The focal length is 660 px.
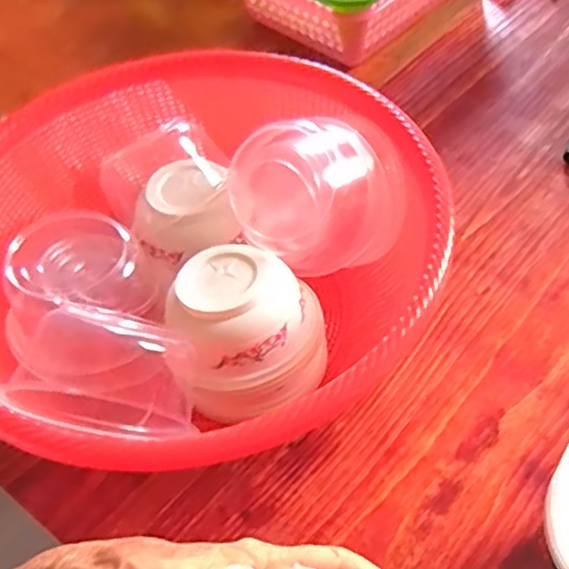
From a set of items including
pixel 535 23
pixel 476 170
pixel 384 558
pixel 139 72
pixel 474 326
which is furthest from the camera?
pixel 535 23

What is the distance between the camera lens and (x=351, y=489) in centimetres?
44.5

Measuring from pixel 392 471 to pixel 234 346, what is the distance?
141mm

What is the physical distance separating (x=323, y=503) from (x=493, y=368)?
0.165m

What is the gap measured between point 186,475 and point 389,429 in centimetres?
14.7

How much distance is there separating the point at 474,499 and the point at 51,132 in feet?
1.545

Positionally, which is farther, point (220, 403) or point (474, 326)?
point (474, 326)

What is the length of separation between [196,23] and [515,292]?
20.36 inches

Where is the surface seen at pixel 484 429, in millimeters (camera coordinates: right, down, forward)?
(145, 106, 456)

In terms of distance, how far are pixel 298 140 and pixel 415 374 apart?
19.7 cm

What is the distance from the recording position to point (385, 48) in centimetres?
74.5

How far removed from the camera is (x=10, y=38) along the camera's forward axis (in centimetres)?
82.9

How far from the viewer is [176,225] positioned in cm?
51.3

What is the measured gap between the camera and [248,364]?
1.445 feet

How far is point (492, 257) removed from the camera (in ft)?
1.816

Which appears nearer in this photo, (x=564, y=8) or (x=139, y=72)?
(x=139, y=72)

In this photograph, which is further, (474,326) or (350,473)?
(474,326)

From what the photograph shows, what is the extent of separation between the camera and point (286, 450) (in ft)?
1.551

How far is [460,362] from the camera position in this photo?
49.3 cm

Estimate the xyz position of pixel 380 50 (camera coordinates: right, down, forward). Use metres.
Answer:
(0.109, -0.258, 0.743)

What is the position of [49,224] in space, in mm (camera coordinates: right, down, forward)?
(-159, -40, 486)

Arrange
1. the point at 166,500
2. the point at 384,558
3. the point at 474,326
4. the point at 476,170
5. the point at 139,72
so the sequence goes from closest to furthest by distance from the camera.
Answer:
the point at 384,558, the point at 166,500, the point at 474,326, the point at 139,72, the point at 476,170

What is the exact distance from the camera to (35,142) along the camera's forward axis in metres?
0.625
